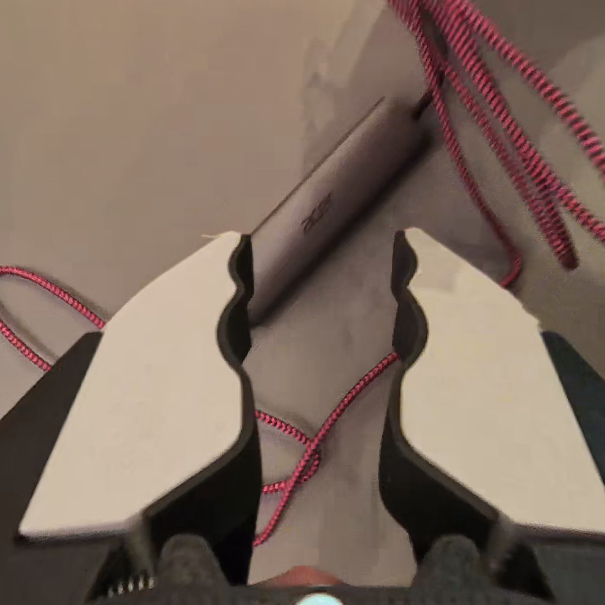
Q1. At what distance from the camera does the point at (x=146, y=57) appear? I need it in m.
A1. Close to 0.229 meters.

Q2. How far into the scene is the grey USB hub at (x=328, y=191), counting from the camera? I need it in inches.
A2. 8.1 inches from the camera.

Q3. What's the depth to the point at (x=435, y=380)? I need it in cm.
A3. Looks like 8.2 centimeters.

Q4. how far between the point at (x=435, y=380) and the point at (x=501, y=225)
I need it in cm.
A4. roughly 15.6 centimeters

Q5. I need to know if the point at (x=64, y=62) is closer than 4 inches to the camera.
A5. No

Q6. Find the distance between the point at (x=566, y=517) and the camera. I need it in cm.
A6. The depth is 6.3 centimeters.

